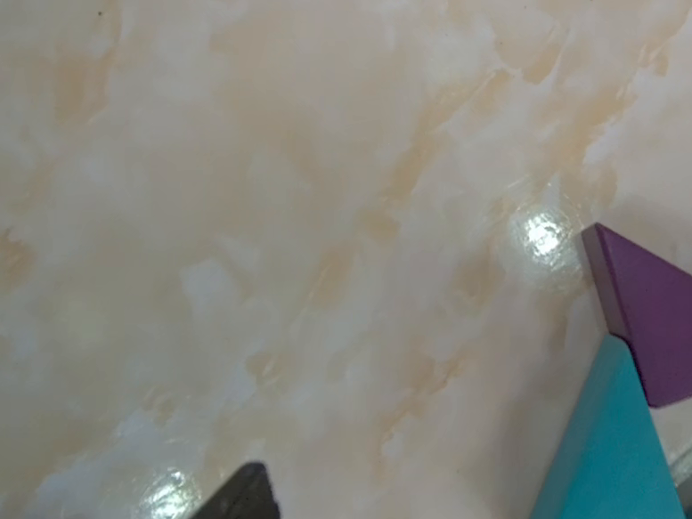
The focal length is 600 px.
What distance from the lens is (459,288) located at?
0.550 feet

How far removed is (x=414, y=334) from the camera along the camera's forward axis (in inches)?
6.71

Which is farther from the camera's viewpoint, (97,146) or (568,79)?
(97,146)

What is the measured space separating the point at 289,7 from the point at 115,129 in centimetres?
5.9

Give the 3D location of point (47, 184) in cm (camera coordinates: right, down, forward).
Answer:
(-8.0, -2.2, 19.8)

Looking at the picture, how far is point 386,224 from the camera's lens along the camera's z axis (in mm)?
173

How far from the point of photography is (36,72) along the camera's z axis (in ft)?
0.66

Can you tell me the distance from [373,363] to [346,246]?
0.101 ft

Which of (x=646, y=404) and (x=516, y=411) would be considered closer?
(x=646, y=404)

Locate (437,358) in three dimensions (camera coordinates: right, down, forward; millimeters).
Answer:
(26, 25, 169)

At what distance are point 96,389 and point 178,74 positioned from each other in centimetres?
8.3

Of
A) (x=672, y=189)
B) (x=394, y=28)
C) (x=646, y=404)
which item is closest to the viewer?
(x=646, y=404)

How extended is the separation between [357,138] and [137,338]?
77 millimetres

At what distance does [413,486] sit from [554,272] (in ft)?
0.21

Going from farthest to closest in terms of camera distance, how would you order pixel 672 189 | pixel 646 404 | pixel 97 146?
pixel 97 146 > pixel 672 189 > pixel 646 404

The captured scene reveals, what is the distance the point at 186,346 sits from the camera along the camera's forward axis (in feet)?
0.61

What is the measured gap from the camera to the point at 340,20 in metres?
0.18

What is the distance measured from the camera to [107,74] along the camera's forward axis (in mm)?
196

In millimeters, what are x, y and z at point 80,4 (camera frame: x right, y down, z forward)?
(-76, -73, 199)

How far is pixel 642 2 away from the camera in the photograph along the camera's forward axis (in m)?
0.15

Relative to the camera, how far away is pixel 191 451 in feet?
0.61

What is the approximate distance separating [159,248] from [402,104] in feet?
0.25

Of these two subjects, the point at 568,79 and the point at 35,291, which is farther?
the point at 35,291
